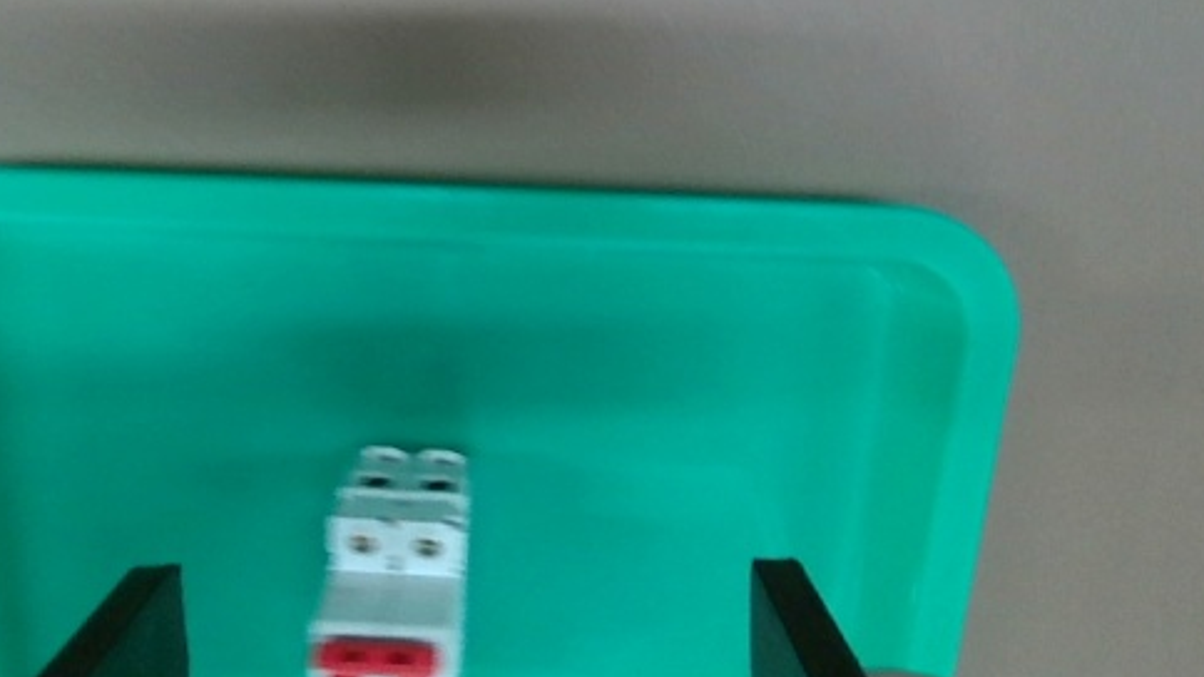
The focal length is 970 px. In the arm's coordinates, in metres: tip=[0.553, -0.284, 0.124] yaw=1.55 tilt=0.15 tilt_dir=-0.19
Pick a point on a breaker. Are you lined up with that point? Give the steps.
Breaker: at (389, 620)
Going straight down, the gripper lands at: (500, 318)
Error right in the picture: about -0.027 m
Error up in the picture: about -0.060 m
Picture right, in the arm's axes = (cos(yaw), sin(yaw)) = (cos(1.55), sin(1.55)) = (0.021, 1.000)
Picture up, in the arm's axes = (-sin(yaw), cos(yaw)) = (-1.000, 0.021)
Move = error right * picture right + error up * picture up = -0.027 * (0.021, 1.000) + (-0.060) * (-1.000, 0.021) = (0.059, -0.028) m
Goal = tip + move = (0.553, -0.284) + (0.059, -0.028) = (0.612, -0.312) m
Length of the move = sqrt(0.059^2 + (-0.028)^2) = 0.065 m
Lined up (within 0.02 m)? 0.065 >= 0.02, so no
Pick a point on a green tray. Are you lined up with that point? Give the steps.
Green tray: at (80, 374)
Going straight down, the gripper lands at: (500, 318)
Error right in the picture: about -0.129 m
Error up in the picture: about -0.018 m
Picture right, in the arm's axes = (cos(yaw), sin(yaw)) = (cos(1.55), sin(1.55)) = (0.021, 1.000)
Picture up, in the arm's axes = (-sin(yaw), cos(yaw)) = (-1.000, 0.021)
Move = error right * picture right + error up * picture up = -0.129 * (0.021, 1.000) + (-0.018) * (-1.000, 0.021) = (0.015, -0.129) m
Goal = tip + move = (0.553, -0.284) + (0.015, -0.129) = (0.568, -0.413) m
Length of the move = sqrt(0.015^2 + (-0.129)^2) = 0.130 m
Lined up (within 0.02 m)? 0.130 >= 0.02, so no
